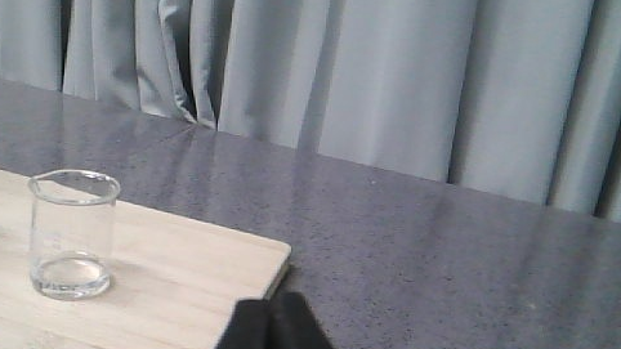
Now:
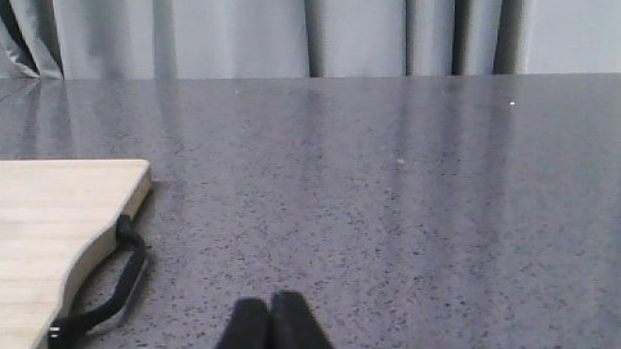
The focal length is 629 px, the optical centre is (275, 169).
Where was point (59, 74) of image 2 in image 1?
[214, 125]
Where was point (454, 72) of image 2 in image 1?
[597, 213]
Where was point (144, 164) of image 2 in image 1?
[287, 248]
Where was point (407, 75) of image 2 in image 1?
[548, 205]
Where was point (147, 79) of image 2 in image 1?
[291, 147]
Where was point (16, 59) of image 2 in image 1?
[181, 104]
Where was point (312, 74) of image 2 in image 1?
[449, 179]
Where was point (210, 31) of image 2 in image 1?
[360, 117]
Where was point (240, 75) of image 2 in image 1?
[378, 163]
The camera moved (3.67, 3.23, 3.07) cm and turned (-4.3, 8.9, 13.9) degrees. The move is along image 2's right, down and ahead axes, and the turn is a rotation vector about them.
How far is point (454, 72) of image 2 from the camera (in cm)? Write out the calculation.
Match in image 1: (597, 213)
Lens distortion: small
Without the rotation = (597, 213) rotated by (4.3, -8.9, -13.9) degrees = (479, 102)
Disparity in y = 102 - 72 = 30 px
Pixels from centre = 102 - 169 = -67 px
Depth = (focal length * move down - pixels from centre * move ahead) / disparity = (629 * 3.23 - (-67) * 3.07) / 30 = (2031.67 - (-205.69)) / 30 = 2237.36 / 30 = 74.6 cm
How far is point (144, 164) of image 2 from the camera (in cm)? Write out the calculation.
Match in image 1: (287, 248)
Lens distortion: small
Without the rotation = (287, 248) rotated by (4.3, -8.9, -13.9) degrees = (203, 208)
Disparity in x = 203 - 144 = 59 px
Pixels from centre = 203 - 275 = -72 px
Depth = (focal length * move right - pixels from centre * move ahead) / disparity = (629 * 3.67 - (-72) * 3.07) / 59 = (2308.43 - (-221.04)) / 59 = 2529.47 / 59 = 42.9 cm
